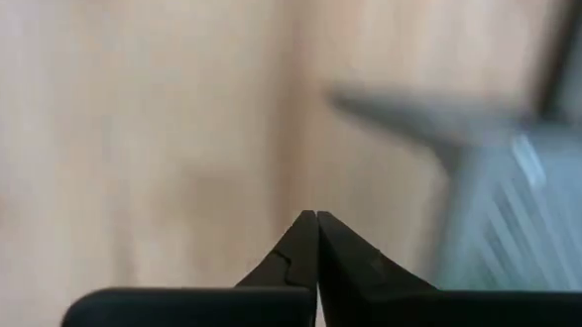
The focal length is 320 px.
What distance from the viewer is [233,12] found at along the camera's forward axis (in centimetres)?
22.4

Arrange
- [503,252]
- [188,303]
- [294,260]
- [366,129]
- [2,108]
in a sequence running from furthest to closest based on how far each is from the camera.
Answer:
[503,252]
[366,129]
[2,108]
[294,260]
[188,303]

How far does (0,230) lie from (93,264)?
6.4 cm

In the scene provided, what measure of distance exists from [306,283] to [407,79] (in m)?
0.261

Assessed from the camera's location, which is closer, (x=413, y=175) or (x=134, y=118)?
(x=134, y=118)

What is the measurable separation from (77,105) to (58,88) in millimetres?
15

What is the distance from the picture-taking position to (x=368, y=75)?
269 millimetres

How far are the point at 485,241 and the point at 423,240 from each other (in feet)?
0.307

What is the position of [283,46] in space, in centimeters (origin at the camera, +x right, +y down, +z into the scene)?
(-0.6, -8.8, 24.2)

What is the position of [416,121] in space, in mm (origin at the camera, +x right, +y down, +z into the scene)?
(117, -39, 299)

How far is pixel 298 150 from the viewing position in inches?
10.71

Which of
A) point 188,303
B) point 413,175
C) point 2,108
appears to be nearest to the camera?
point 188,303

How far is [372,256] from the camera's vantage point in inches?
2.86

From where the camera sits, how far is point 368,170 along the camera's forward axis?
29.9 centimetres

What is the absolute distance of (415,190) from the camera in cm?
32.5

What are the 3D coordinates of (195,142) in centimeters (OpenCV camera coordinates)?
(-7.2, -1.6, 24.4)

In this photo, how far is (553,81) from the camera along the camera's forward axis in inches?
12.44

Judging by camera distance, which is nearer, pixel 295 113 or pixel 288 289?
pixel 288 289

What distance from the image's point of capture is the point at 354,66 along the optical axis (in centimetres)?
26.3

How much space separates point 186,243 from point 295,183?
0.105m

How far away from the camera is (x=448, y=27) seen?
0.278 m

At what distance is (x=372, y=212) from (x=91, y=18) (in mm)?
274

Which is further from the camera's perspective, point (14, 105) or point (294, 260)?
point (14, 105)
